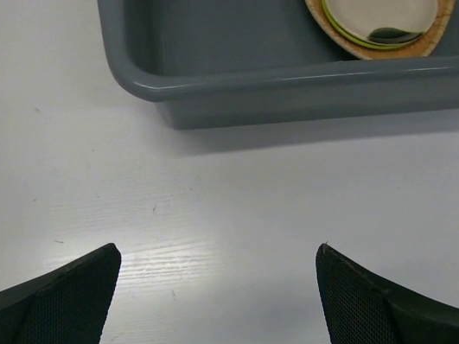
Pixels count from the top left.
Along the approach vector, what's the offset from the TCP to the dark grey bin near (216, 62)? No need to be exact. 35 cm
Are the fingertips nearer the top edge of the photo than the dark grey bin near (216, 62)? no
